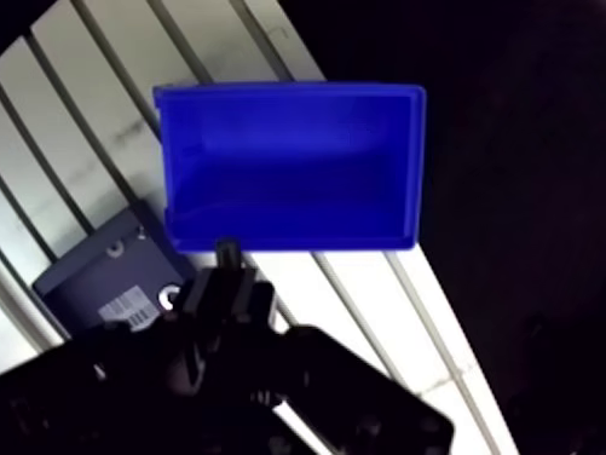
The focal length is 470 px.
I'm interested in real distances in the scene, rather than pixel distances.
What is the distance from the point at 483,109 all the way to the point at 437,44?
0.770 feet

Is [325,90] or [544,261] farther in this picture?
[544,261]

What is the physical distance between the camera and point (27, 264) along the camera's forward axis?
1.200 ft

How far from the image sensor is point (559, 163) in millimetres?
1311

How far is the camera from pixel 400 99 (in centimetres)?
28.5

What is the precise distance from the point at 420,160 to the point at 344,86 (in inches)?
2.47

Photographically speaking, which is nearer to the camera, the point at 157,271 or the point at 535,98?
the point at 157,271

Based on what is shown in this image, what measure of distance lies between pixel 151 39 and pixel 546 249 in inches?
57.38

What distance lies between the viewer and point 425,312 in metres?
0.40

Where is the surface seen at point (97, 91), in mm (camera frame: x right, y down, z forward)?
(-156, -104, 318)

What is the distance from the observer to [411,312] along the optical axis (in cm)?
38.8

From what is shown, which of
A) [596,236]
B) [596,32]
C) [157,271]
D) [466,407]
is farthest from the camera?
[596,236]

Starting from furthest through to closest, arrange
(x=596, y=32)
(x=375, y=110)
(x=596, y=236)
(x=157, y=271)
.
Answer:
(x=596, y=236) → (x=596, y=32) → (x=157, y=271) → (x=375, y=110)

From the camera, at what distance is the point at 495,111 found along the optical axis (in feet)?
4.11

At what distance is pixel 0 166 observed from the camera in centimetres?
33.3

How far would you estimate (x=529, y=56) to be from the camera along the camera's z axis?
1.20m

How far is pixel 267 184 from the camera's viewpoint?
342mm

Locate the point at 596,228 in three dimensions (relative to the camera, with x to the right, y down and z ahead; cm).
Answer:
(102.9, -0.4, 139.1)

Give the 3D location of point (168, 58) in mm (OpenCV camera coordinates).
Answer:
(-98, -123, 313)

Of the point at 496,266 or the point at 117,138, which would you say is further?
the point at 496,266

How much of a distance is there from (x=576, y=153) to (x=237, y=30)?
1364 millimetres

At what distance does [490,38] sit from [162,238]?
1.19 metres

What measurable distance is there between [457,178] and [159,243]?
114.2cm
